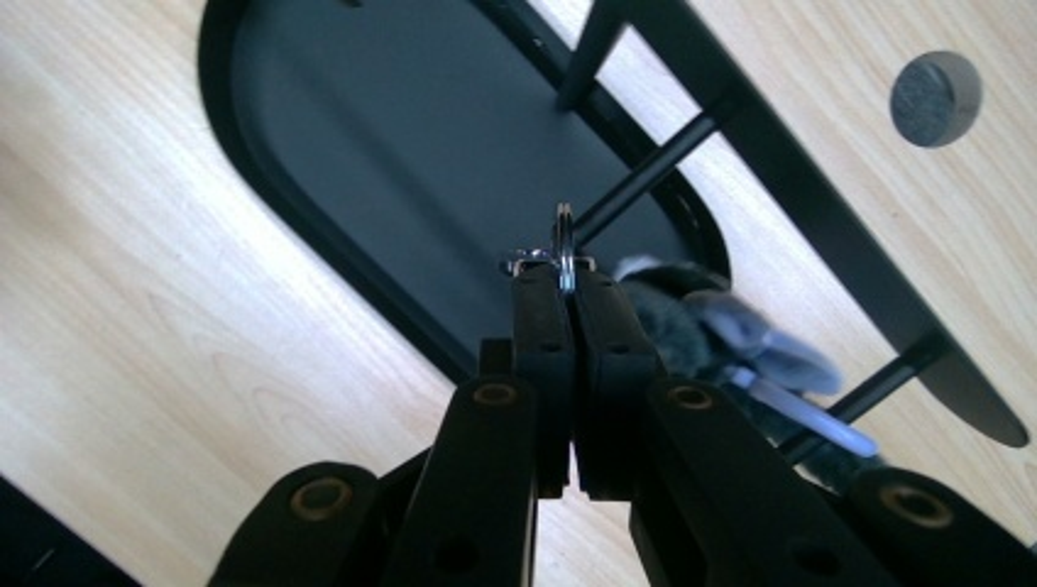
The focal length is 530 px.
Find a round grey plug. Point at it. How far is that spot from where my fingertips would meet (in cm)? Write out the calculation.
Where the fingertips would meet: at (559, 324), depth: about 11.2 cm
Round grey plug: at (935, 99), depth: about 28.4 cm
Ahead = object depth - fingertip depth = 28.4 - 11.2 = 17.2 cm
Right of the fingertips: about 21.6 cm
Down from the fingertips: about -11.1 cm
Distance = sqrt(ahead^2 + right^2 + down^2) = sqrt(17.2^2 + 21.6^2 + (-11.1)^2) = 29.8 cm
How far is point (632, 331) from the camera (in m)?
0.085
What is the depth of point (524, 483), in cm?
5.7
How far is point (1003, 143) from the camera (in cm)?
28.8
